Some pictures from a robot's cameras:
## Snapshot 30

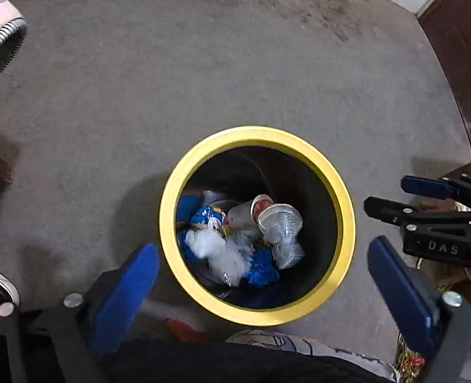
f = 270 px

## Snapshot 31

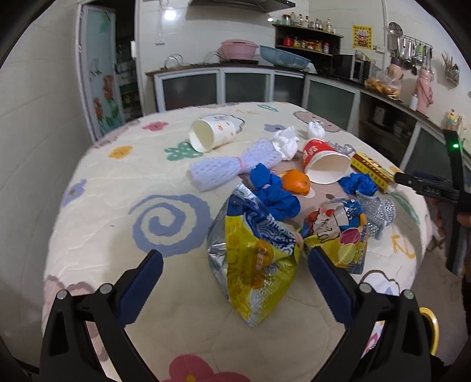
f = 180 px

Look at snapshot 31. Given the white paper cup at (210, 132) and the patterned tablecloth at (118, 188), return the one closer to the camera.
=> the patterned tablecloth
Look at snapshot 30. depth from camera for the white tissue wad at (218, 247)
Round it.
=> 47 centimetres
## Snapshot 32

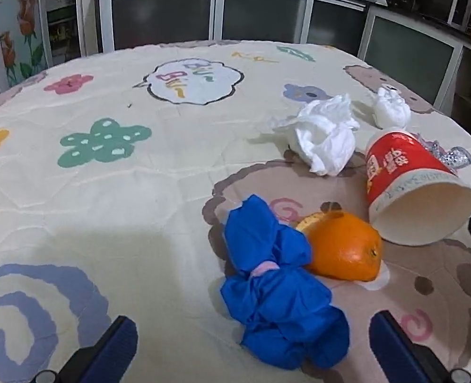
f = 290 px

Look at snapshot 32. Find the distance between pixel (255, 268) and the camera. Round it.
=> 13 centimetres
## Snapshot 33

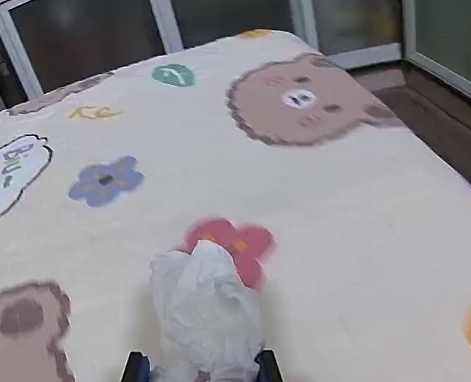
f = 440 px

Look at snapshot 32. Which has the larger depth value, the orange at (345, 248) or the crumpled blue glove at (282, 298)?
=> the orange
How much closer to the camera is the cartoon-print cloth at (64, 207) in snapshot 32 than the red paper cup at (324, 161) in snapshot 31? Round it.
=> 9 centimetres
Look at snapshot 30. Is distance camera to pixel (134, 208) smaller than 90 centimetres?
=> yes
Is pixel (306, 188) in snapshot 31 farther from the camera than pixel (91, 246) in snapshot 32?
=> yes
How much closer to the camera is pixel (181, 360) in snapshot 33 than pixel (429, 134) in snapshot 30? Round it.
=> 76 centimetres
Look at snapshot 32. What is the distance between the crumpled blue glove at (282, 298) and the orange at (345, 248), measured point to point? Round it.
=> 5 centimetres
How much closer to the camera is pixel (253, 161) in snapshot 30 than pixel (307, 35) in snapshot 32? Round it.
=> 87 centimetres
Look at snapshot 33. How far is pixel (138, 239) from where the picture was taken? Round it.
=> 35 centimetres
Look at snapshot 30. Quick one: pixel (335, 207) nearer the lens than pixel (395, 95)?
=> yes
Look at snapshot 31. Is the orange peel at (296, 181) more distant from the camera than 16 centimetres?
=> yes
